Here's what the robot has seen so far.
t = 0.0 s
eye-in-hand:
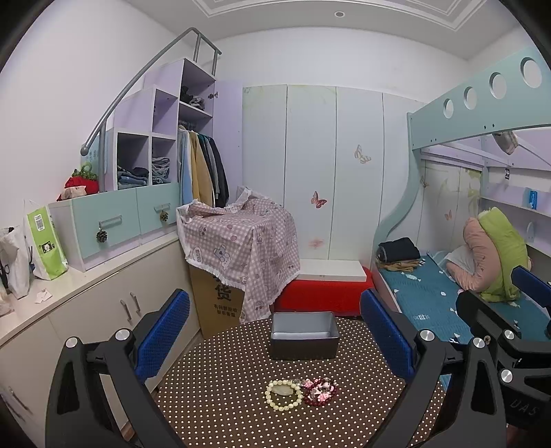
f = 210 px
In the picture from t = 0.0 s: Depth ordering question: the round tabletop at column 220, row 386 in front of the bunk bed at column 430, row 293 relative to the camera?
Yes
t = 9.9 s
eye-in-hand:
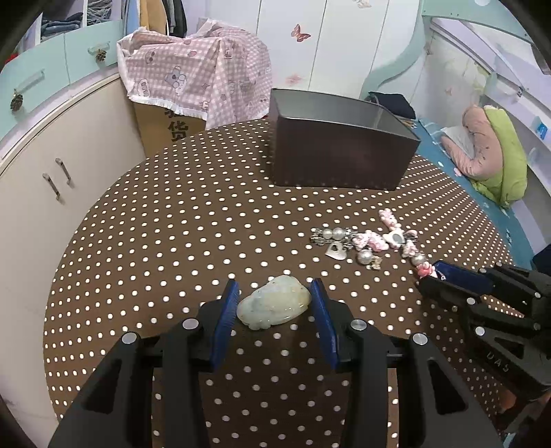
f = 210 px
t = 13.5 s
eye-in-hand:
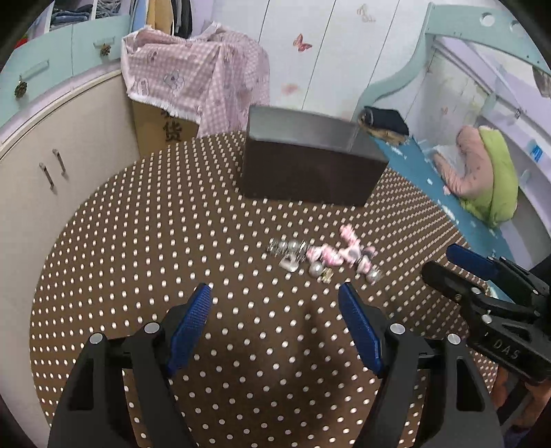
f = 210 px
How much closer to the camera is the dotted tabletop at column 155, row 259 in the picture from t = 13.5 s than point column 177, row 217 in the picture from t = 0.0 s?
95 cm
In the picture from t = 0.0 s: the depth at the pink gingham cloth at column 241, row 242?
About 102 cm
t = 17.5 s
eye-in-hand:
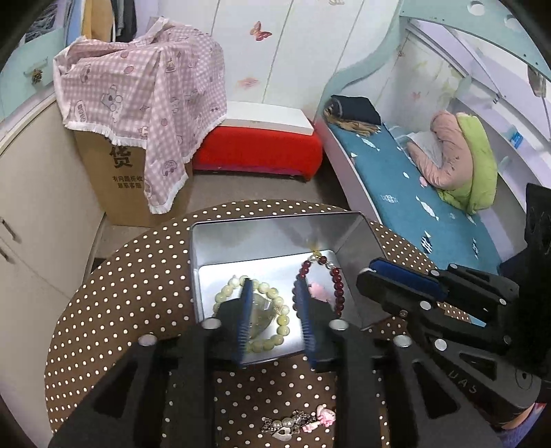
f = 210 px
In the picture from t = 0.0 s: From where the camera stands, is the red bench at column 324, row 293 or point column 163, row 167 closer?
Point column 163, row 167
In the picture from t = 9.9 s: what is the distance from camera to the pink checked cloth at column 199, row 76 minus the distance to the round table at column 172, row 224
About 40 cm
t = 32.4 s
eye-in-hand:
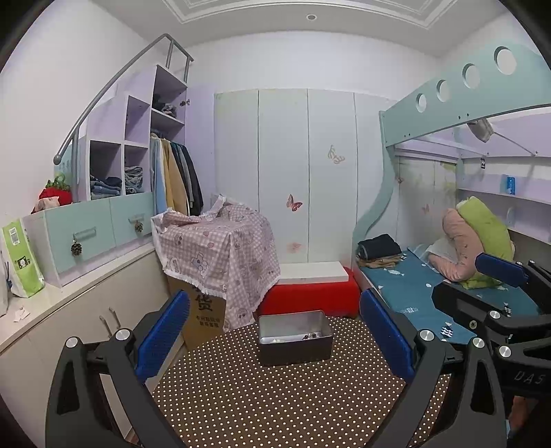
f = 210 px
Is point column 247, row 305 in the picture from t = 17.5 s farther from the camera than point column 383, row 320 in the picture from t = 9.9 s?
No
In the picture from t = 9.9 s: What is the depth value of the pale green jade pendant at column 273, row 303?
About 12 cm
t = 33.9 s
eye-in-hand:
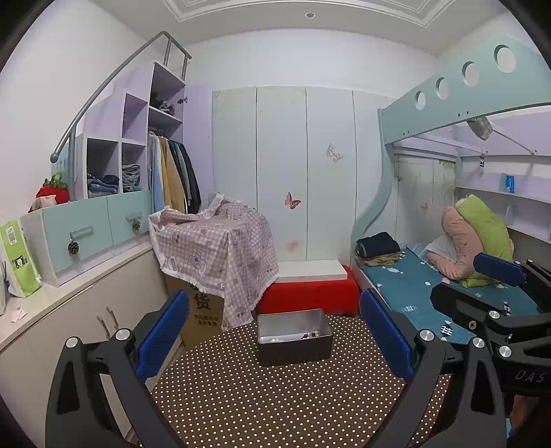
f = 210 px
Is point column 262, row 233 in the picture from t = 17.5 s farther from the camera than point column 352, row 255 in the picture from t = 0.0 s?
No
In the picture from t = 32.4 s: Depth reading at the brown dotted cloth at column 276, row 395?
About 29 cm
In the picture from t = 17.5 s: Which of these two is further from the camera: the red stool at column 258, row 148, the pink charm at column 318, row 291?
The red stool
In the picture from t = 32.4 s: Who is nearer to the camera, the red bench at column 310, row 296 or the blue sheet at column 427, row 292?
The blue sheet
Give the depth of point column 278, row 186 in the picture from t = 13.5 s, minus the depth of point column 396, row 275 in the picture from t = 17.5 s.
8 cm
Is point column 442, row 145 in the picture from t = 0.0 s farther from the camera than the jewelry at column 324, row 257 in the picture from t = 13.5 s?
Yes
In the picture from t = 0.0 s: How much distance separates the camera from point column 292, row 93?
About 149 cm
